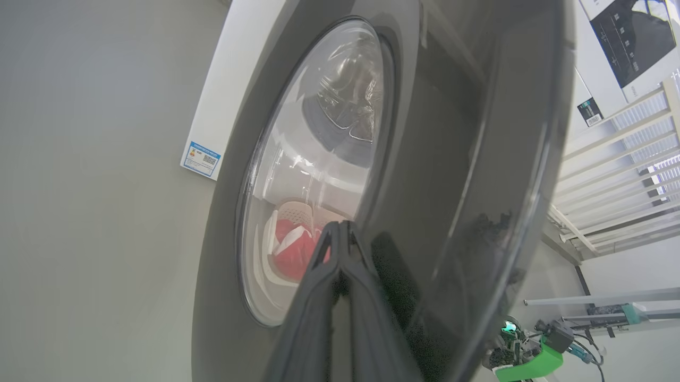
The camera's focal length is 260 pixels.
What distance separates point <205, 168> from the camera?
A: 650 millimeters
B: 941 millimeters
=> A
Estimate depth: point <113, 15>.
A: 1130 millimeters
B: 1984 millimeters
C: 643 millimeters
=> C
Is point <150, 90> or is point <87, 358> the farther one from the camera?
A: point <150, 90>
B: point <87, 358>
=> A
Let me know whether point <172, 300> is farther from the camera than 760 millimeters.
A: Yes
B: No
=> B
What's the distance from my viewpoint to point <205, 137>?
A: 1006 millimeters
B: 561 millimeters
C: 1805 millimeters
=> B
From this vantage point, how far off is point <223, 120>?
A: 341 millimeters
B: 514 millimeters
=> B
